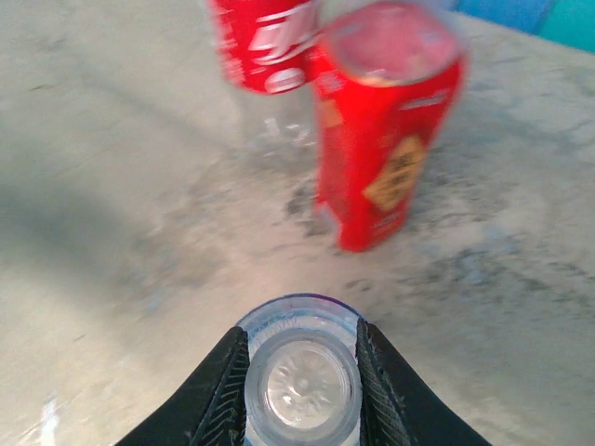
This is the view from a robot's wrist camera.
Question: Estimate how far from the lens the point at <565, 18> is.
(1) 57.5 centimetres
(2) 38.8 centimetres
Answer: 2

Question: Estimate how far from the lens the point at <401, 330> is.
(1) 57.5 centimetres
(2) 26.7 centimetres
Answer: 2

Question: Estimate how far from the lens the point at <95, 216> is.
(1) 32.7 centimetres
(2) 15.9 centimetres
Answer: 1

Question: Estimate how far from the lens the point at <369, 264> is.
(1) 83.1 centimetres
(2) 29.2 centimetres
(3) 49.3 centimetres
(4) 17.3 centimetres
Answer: 2

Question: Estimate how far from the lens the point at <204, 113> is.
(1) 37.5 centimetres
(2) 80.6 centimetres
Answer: 1

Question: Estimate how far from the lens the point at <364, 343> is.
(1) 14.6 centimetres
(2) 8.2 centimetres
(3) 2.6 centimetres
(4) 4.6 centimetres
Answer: 2

